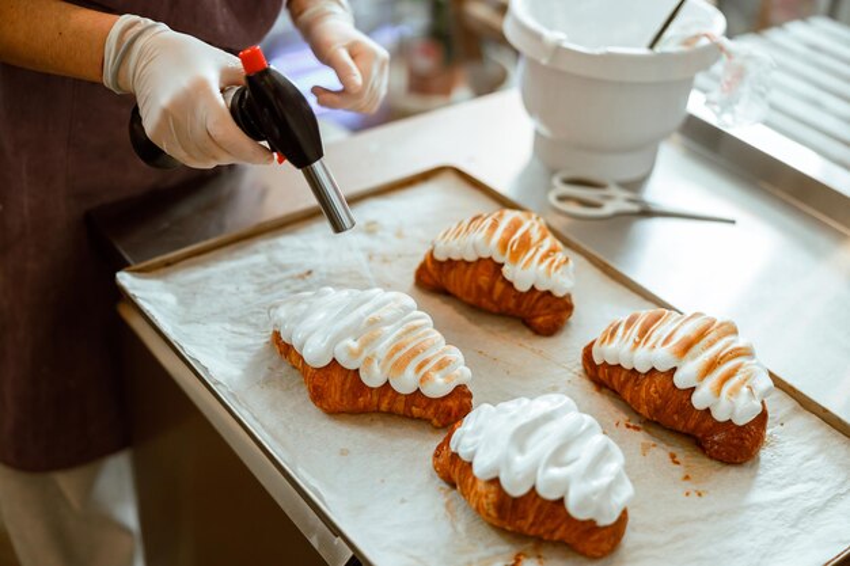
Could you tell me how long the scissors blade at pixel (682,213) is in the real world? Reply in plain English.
I'd guess 8.4 centimeters.

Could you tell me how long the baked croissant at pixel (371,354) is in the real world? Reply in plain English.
I'd guess 15.8 centimeters.

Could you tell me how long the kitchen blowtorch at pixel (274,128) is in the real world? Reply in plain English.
I'd guess 17.0 centimeters.

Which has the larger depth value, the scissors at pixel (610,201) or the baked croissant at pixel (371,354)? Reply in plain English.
The scissors is the more distant one.

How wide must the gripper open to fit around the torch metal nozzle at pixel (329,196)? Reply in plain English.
Close to 1.8 centimeters.

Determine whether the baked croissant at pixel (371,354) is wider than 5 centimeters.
yep

